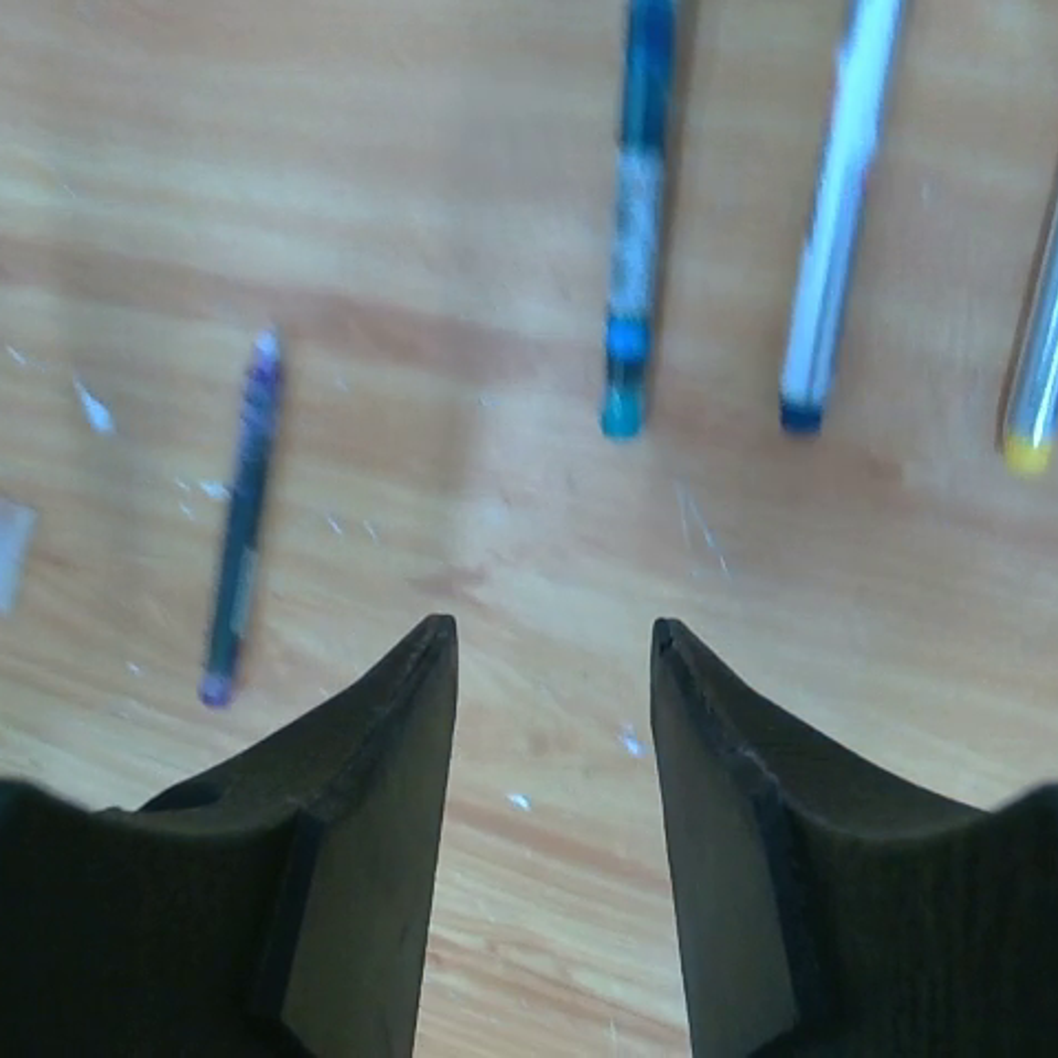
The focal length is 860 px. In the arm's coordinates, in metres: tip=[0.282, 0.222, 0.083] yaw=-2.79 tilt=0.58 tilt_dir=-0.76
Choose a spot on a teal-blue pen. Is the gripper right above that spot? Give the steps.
Teal-blue pen: at (642, 221)
Going straight down, the gripper lands at: (611, 509)
Offset right in the image ≈ 0.008 m
Offset up in the image ≈ 0.067 m
Image right, in the arm's axes = (cos(yaw), sin(yaw)) = (cos(-2.79), sin(-2.79)) = (-0.939, -0.344)
Image up, in the arm's axes = (-sin(yaw), cos(yaw)) = (0.344, -0.939)
Move = offset right · image right + offset up · image up = 0.008 · (-0.939, -0.344) + 0.067 · (0.344, -0.939) = (0.016, -0.066) m
Goal = tip + move = (0.282, 0.222) + (0.016, -0.066) = (0.298, 0.156) m
Distance to move = √(0.016² + (-0.066)²) = 0.068 m
Lined up (within 0.02 m)? 0.068 ≥ 0.02, so no
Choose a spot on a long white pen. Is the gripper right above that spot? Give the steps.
Long white pen: at (871, 34)
Going straight down, the gripper lands at: (611, 509)
Offset right in the image ≈ 0.048 m
Offset up in the image ≈ 0.099 m
Image right, in the arm's axes = (cos(yaw), sin(yaw)) = (cos(-2.79), sin(-2.79)) = (-0.939, -0.344)
Image up, in the arm's axes = (-sin(yaw), cos(yaw)) = (0.344, -0.939)
Move = offset right · image right + offset up · image up = 0.048 · (-0.939, -0.344) + 0.099 · (0.344, -0.939) = (-0.011, -0.109) m
Goal = tip + move = (0.282, 0.222) + (-0.011, -0.109) = (0.271, 0.113) m
Distance to move = √((-0.011)² + (-0.109)²) = 0.110 m
Lined up (within 0.02 m)? 0.110 ≥ 0.02, so no
